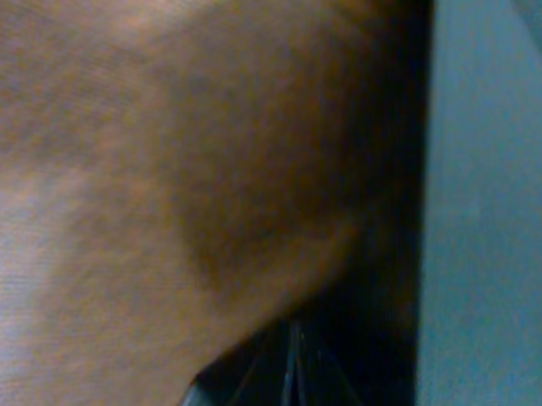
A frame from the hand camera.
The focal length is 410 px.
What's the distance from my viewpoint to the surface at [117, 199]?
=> 0.099 m
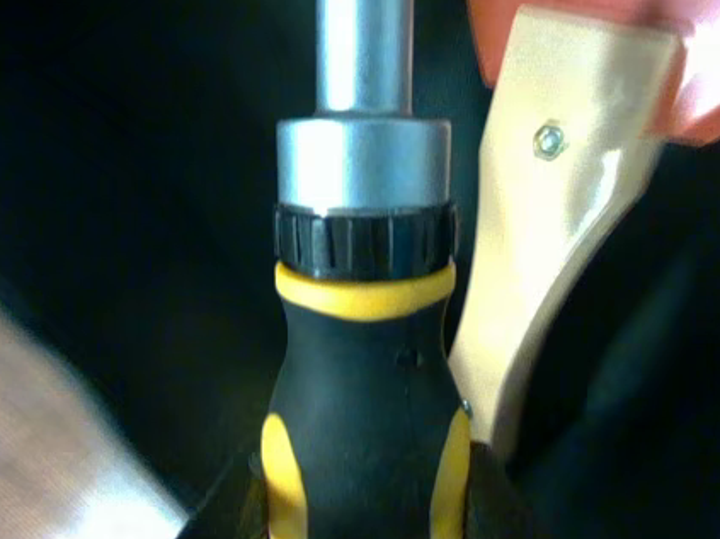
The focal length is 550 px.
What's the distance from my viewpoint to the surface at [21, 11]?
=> 0.160 m
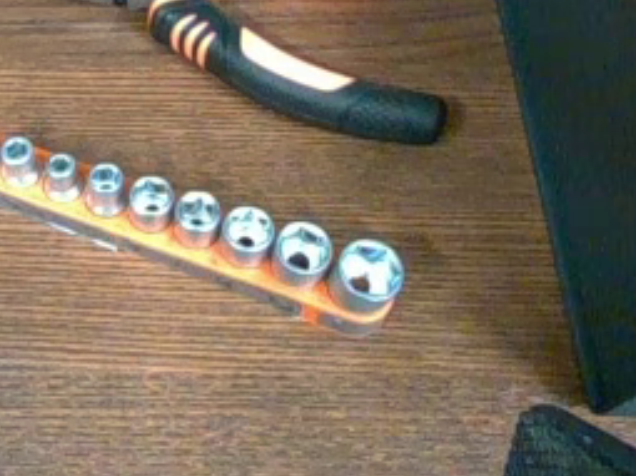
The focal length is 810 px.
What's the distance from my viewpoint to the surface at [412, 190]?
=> 0.241 m
